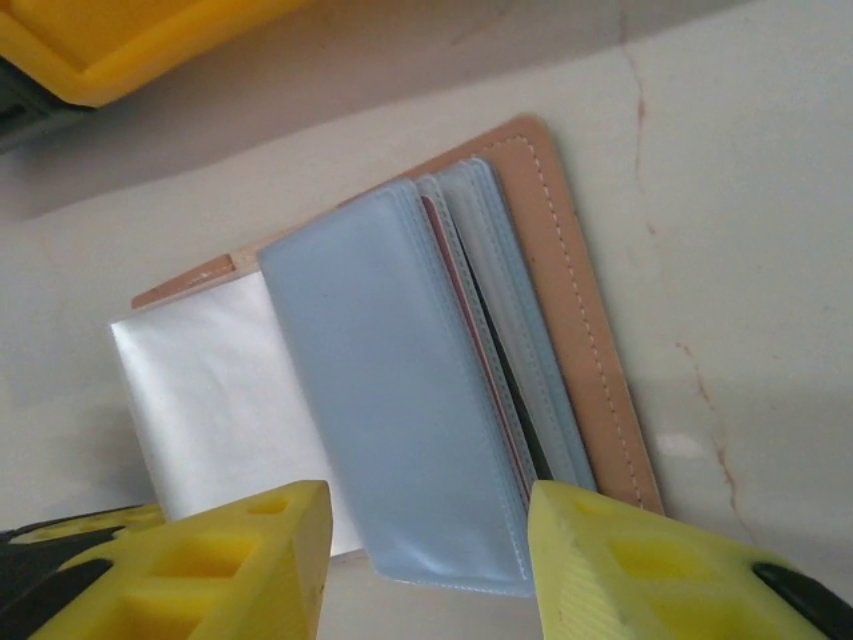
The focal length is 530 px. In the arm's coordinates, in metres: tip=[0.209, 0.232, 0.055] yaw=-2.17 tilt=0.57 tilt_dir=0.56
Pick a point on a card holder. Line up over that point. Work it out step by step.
Card holder: pixel (365, 303)
Spot straight below the gripper: (487, 450)
Offset right in the image ≈ -0.031 m
Offset up in the image ≈ 0.030 m
Image right, in the arm's axes = (cos(yaw), sin(yaw)) = (cos(-2.17), sin(-2.17)) = (-0.564, -0.826)
Image up, in the arm's axes = (-sin(yaw), cos(yaw)) = (0.826, -0.564)
Move = offset right × image right + offset up × image up = -0.031 × (-0.564, -0.826) + 0.030 × (0.826, -0.564) = (0.042, 0.009) m
Target = tip + move = (0.209, 0.232) + (0.042, 0.009) = (0.251, 0.241) m
Distance to move = √(0.042² + 0.009²) = 0.043 m
Already lined up (within 0.02 m)? 0.043 ≥ 0.02, so no
